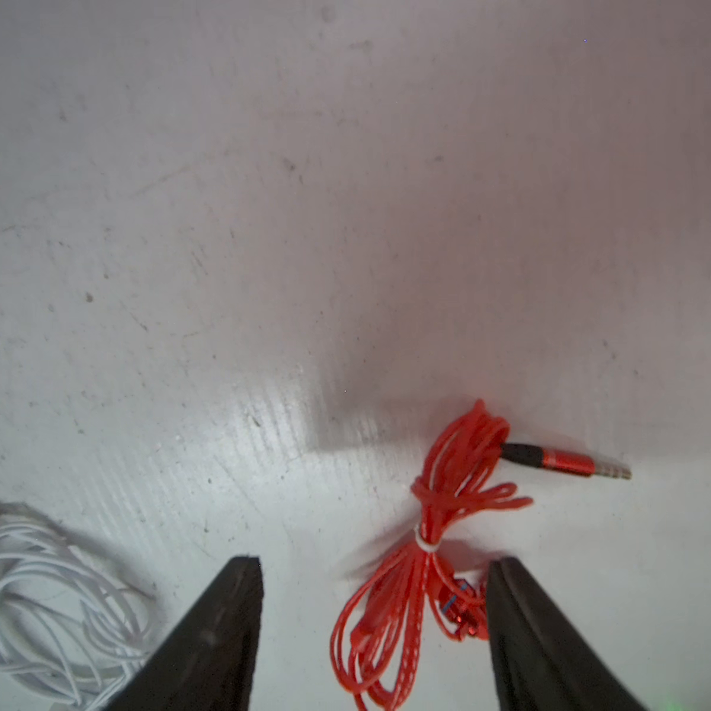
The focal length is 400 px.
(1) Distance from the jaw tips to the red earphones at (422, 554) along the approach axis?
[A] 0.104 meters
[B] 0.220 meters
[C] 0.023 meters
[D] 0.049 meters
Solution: C
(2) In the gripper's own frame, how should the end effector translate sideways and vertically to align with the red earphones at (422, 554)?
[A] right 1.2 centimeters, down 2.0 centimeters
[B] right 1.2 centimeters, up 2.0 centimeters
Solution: A
